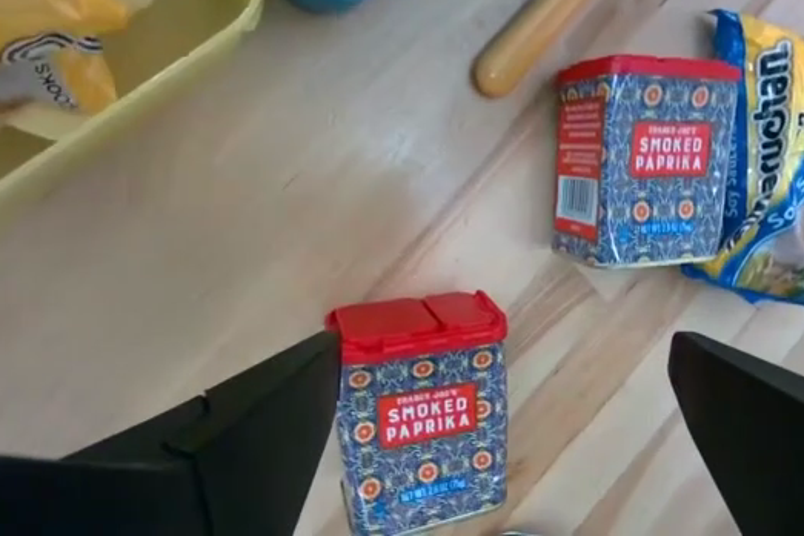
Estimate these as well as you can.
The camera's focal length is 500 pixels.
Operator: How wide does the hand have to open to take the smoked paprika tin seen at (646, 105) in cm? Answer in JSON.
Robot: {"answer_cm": 7.1}
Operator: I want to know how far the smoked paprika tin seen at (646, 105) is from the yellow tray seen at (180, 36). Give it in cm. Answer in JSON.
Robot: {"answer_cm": 16.9}
